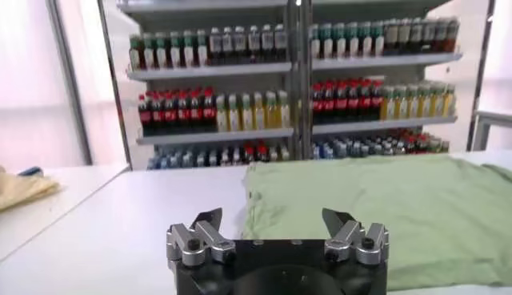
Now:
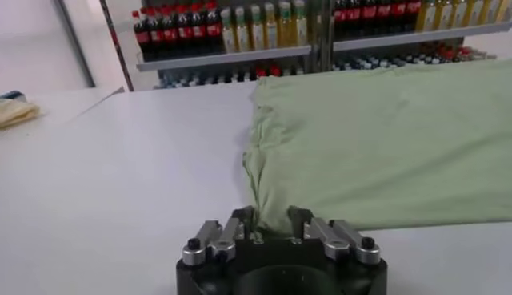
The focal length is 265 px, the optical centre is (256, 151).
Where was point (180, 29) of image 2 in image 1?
[179, 111]
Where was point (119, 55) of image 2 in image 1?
[122, 130]
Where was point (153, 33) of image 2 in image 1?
[155, 113]
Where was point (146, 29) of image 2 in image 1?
[149, 109]
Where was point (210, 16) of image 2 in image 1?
[207, 101]
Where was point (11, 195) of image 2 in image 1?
[46, 264]
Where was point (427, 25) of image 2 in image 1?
[389, 115]
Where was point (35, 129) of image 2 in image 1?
[56, 204]
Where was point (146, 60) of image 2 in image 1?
[145, 135]
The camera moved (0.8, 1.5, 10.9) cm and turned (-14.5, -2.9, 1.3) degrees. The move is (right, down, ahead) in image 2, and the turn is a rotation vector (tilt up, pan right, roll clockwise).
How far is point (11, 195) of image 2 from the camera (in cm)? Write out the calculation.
In image 1: (46, 264)
Lens distortion: small
Without the rotation = (46, 264) rotated by (14.5, 2.9, -1.3) degrees = (82, 192)
Shift in x = 82 - 11 = 71 px
Pixels from centre = 82 - 256 = -174 px
Depth = (focal length × move right - pixels from centre × move ahead) / shift = (265 × 0.8 - (-174) × 10.9) / 71 = (212 - (-1896.6)) / 71 = 2108.6 / 71 = 29.7 cm
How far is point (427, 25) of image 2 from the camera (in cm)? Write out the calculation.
In image 1: (389, 115)
Lens distortion: small
Without the rotation = (389, 115) rotated by (14.5, 2.9, -1.3) degrees = (415, 37)
Shift in x = 415 - 427 = -12 px
Pixels from centre = 415 - 256 = 159 px
Depth = (focal length × move right - pixels from centre × move ahead) / shift = (265 × 0.8 - 159 × 10.9) / (-12) = (212 - 1733.1) / (-12) = -1521.1 / (-12) = 126.8 cm
